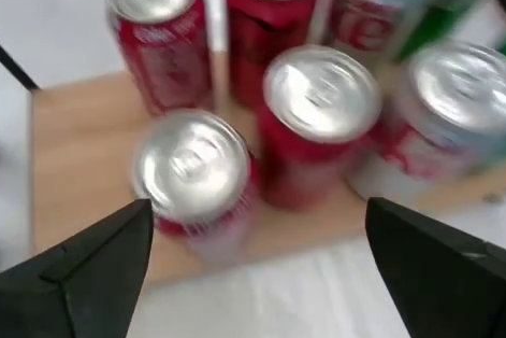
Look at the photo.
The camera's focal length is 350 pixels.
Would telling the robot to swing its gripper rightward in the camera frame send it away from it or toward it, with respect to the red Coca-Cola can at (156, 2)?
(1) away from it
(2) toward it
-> (1) away from it
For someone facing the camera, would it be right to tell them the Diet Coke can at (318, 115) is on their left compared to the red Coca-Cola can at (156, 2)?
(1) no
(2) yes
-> (2) yes
